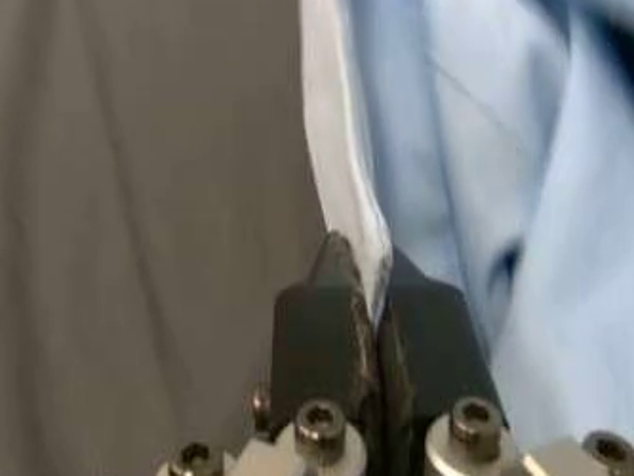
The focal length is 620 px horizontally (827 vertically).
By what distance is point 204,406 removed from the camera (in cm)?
18.8

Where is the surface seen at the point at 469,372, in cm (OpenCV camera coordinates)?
(2.5, 1.6, 10.1)

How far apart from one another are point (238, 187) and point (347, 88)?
0.081 meters

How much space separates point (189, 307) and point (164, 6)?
5.04 inches

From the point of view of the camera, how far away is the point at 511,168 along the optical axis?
6.12 inches

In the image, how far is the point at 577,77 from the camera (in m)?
0.151

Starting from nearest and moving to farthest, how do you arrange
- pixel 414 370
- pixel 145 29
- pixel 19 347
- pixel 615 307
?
pixel 414 370 → pixel 615 307 → pixel 19 347 → pixel 145 29

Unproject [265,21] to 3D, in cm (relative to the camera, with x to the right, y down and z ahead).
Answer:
(-2.3, -7.2, 27.8)

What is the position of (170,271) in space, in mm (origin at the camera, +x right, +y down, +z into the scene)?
(-51, 9, 213)

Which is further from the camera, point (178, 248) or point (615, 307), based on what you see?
point (178, 248)

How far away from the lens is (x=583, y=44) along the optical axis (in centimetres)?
15.3

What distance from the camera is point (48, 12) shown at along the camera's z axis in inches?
11.21

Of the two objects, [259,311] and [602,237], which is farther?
[259,311]

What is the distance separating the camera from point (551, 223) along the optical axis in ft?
0.472

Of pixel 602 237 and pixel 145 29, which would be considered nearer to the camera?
pixel 602 237

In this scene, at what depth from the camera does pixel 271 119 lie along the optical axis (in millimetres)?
247

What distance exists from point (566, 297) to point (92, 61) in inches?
8.28

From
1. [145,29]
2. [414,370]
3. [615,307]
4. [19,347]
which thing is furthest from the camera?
[145,29]

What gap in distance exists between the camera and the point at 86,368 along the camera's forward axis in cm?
19.6

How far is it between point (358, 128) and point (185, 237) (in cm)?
8.8

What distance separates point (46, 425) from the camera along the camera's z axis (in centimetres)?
18.7

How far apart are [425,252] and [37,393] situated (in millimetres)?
126

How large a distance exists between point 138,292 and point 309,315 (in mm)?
114
